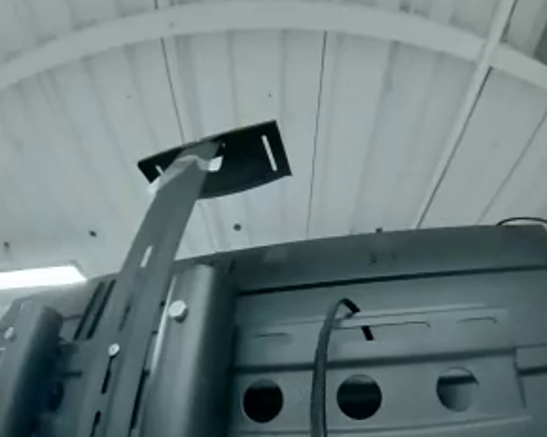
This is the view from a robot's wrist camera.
### how far is it the surface at (x=292, y=309) to the surface at (x=245, y=93)
Measure in centimetres.
143

### The surface at (x=106, y=244): how much farther than the surface at (x=245, y=93)? Measure in centimetres.
79

### Does the surface at (x=455, y=203) lie farther from the camera than the surface at (x=451, y=74)?
Yes.

### Relative to the camera, is the surface at (x=89, y=256) farther off than the surface at (x=343, y=91)?
Yes.

